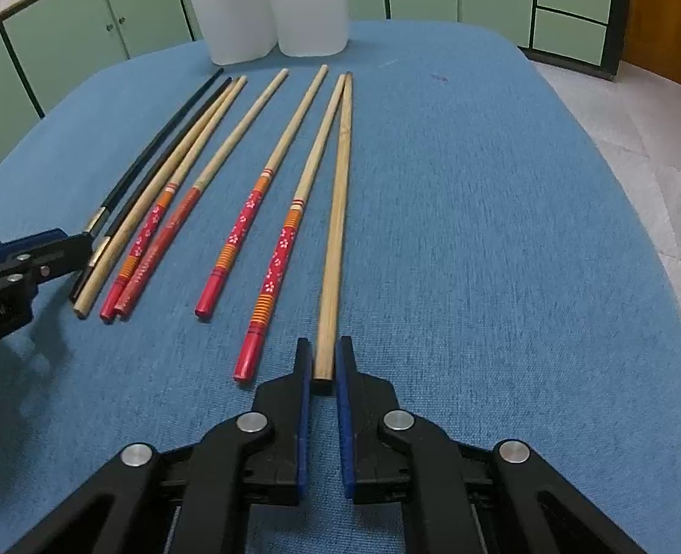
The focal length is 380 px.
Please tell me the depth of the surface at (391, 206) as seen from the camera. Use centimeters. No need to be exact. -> About 17 centimeters from the camera.
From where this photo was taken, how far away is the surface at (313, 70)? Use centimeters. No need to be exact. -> 28 centimeters or so.
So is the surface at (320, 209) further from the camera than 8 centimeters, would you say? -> yes
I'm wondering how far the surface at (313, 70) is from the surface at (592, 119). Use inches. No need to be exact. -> Somewhere around 53 inches.
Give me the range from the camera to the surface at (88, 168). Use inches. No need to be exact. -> Estimated at 9 inches.
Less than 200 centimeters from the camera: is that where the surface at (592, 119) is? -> yes
